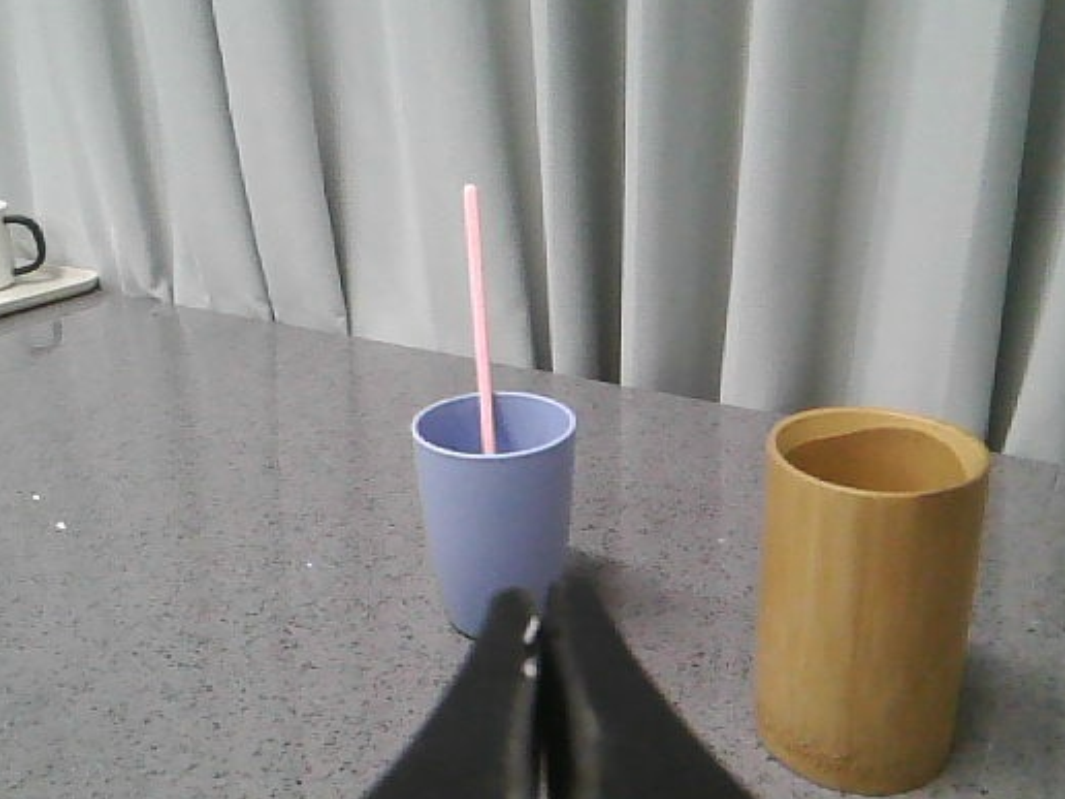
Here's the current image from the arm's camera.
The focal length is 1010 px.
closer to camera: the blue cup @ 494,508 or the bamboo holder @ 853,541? The bamboo holder
